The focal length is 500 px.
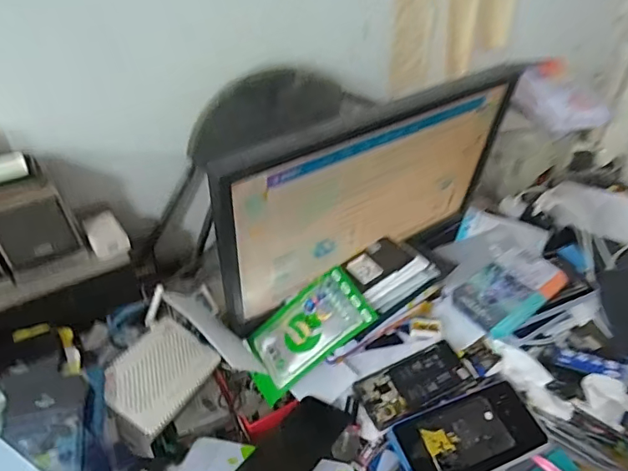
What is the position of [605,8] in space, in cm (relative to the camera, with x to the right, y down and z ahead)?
(62.8, -48.8, 102.6)

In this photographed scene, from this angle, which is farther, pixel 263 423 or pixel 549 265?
pixel 549 265

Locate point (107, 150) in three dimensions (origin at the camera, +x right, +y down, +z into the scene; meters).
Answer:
(-0.447, -0.184, 1.116)

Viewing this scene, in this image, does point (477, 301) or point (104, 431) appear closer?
point (104, 431)

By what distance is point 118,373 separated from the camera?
59.3 cm

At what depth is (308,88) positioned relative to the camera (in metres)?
0.725

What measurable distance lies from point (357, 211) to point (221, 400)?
11.93 inches

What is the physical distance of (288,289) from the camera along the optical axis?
2.252 feet

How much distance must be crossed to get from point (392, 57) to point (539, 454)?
63.1 centimetres

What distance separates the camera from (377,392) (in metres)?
0.662

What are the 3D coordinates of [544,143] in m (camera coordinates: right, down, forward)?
(0.408, -0.163, 0.849)

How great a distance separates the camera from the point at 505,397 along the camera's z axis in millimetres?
642

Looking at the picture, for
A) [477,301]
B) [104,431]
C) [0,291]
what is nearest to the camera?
[104,431]

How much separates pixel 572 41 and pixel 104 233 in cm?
106.0

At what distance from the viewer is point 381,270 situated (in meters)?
0.686

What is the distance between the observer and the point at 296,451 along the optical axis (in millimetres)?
736

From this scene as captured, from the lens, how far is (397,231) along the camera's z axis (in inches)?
29.76

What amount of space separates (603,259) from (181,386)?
0.670 m

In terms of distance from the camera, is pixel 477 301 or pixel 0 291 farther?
pixel 477 301

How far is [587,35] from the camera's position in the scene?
3.523 feet

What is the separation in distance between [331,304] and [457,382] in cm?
20.9

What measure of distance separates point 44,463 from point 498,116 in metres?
0.666

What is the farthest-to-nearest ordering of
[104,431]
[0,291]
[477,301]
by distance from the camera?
1. [477,301]
2. [0,291]
3. [104,431]
